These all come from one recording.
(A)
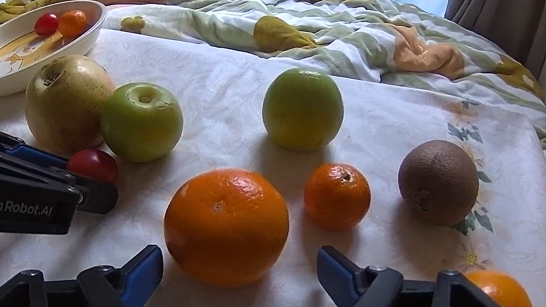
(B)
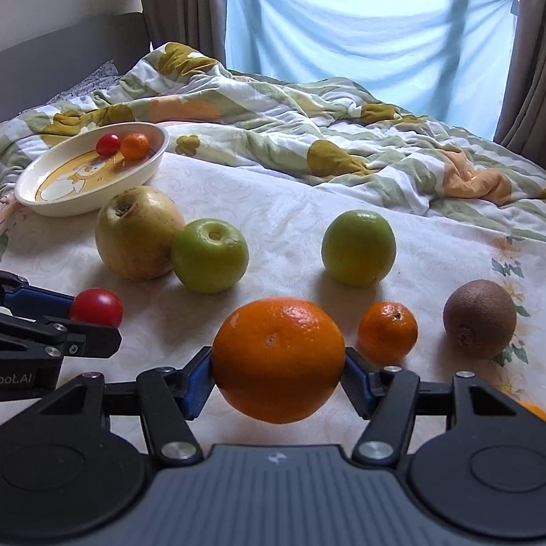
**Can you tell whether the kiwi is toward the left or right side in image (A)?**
right

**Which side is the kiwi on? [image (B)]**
right

